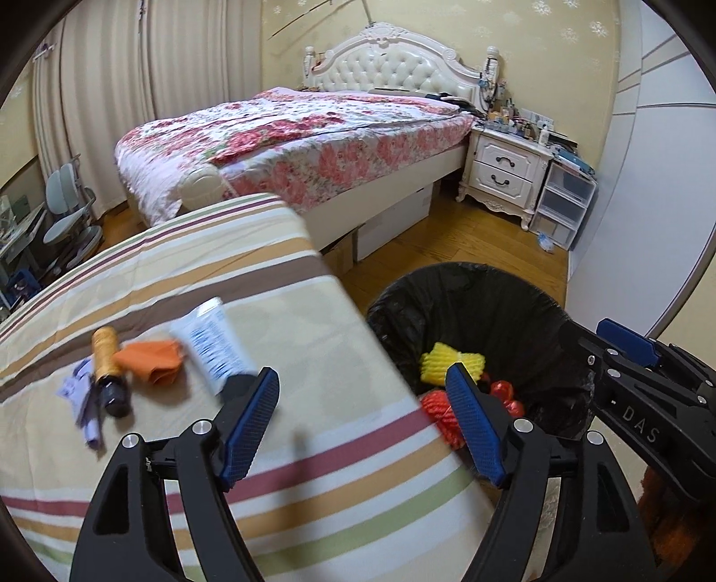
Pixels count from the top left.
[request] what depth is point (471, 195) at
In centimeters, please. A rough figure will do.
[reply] around 165 centimeters
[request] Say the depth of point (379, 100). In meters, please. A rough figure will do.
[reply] around 1.31 meters
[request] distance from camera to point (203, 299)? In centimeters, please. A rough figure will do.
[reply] around 19 centimeters
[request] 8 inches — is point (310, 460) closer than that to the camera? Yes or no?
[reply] yes
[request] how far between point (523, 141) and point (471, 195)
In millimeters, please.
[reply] around 539 millimeters
